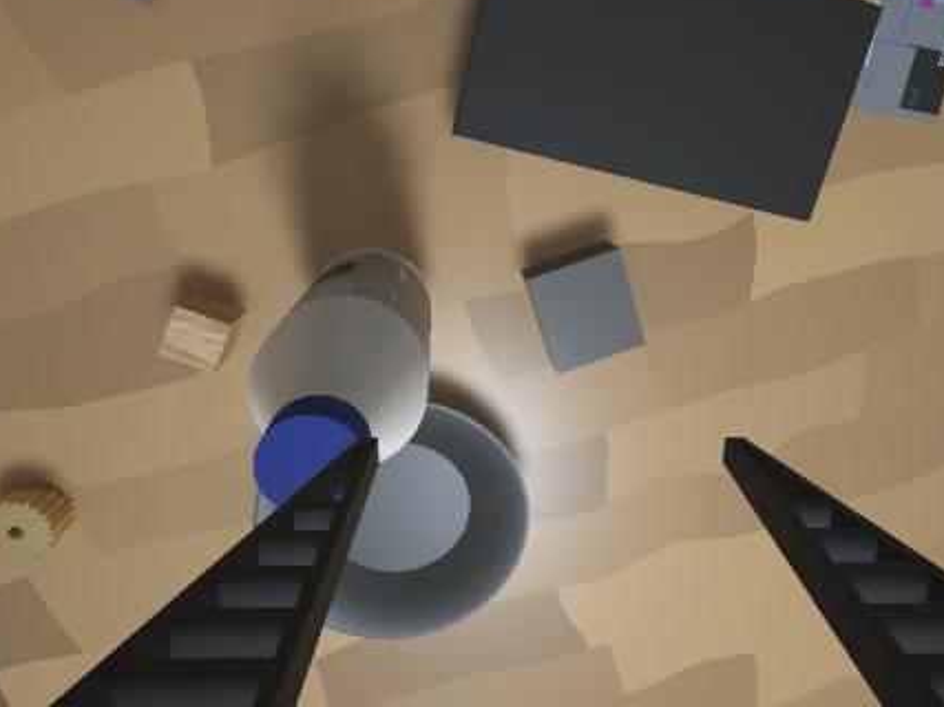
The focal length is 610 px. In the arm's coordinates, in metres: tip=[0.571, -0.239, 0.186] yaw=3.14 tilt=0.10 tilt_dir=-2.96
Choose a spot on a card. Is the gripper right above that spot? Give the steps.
Card: pixel (918, 27)
Going straight down, the gripper lands at: (476, 243)
Error right in the picture ≈ 0.232 m
Error up in the picture ≈ 0.110 m
Picture right, in the arm's axes = (cos(yaw), sin(yaw)) = (cos(3.14), sin(3.14)) = (-1.000, 0.002)
Picture up, in the arm's axes = (-sin(yaw), cos(yaw)) = (-0.002, -1.000)
Move = error right × picture right + error up × picture up = 0.232 × (-1.000, 0.002) + 0.110 × (-0.002, -1.000) = (-0.232, -0.110) m
Target = tip + move = (0.571, -0.239) + (-0.232, -0.110) = (0.339, -0.349) m
Length of the move = √((-0.232)² + (-0.110)²) = 0.257 m
Lined up (within 0.02 m)? 0.257 ≥ 0.02, so no
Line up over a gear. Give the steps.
Gear: pixel (25, 522)
Going straight down, the gripper lands at: (476, 243)
Error right in the picture ≈ -0.231 m
Error up in the picture ≈ -0.136 m
Picture right, in the arm's axes = (cos(yaw), sin(yaw)) = (cos(3.14), sin(3.14)) = (-1.000, 0.002)
Picture up, in the arm's axes = (-sin(yaw), cos(yaw)) = (-0.002, -1.000)
Move = error right × picture right + error up × picture up = -0.231 × (-1.000, 0.002) + (-0.136) × (-0.002, -1.000) = (0.231, 0.136) m
Target = tip + move = (0.571, -0.239) + (0.231, 0.136) = (0.802, -0.103) m
Length of the move = √(0.231² + 0.136²) = 0.268 m
Lined up before moving (within 0.02 m)? 0.268 ≥ 0.02, so no
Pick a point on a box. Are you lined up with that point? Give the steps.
Box: pixel (659, 60)
Going straight down, the gripper lands at: (476, 243)
Error right in the picture ≈ 0.083 m
Error up in the picture ≈ 0.088 m
Picture right, in the arm's axes = (cos(yaw), sin(yaw)) = (cos(3.14), sin(3.14)) = (-1.000, 0.002)
Picture up, in the arm's axes = (-sin(yaw), cos(yaw)) = (-0.002, -1.000)
Move = error right × picture right + error up × picture up = 0.083 × (-1.000, 0.002) + 0.088 × (-0.002, -1.000) = (-0.083, -0.088) m
Target = tip + move = (0.571, -0.239) + (-0.083, -0.088) = (0.488, -0.327) m
Length of the move = √((-0.083)² + (-0.088)²) = 0.121 m
Lined up (within 0.02 m)? 0.121 ≥ 0.02, so no
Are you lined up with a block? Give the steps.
Block: pixel (584, 305)
Going straight down, the gripper lands at: (476, 243)
Error right in the picture ≈ 0.053 m
Error up in the picture ≈ -0.029 m
Picture right, in the arm's axes = (cos(yaw), sin(yaw)) = (cos(3.14), sin(3.14)) = (-1.000, 0.002)
Picture up, in the arm's axes = (-sin(yaw), cos(yaw)) = (-0.002, -1.000)
Move = error right × picture right + error up × picture up = 0.053 × (-1.000, 0.002) + (-0.029) × (-0.002, -1.000) = (-0.053, 0.029) m
Target = tip + move = (0.571, -0.239) + (-0.053, 0.029) = (0.518, -0.210) m
Length of the move = √((-0.053)² + 0.029²) = 0.060 m
Lined up (within 0.02 m)? 0.060 ≥ 0.02, so no
